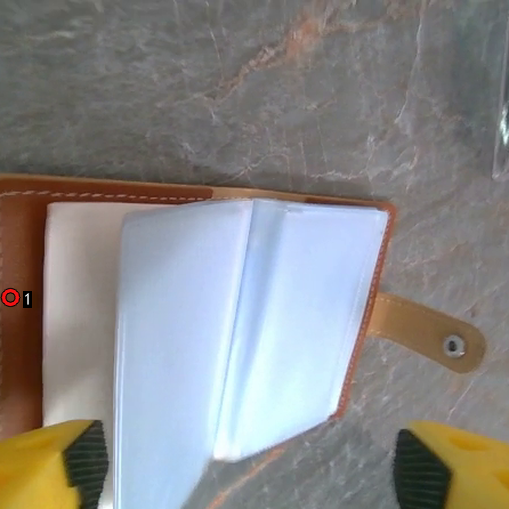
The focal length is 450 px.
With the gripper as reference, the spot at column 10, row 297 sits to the left.
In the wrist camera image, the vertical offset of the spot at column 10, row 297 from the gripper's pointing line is 24 millimetres up.
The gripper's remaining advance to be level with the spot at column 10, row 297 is 18 millimetres.
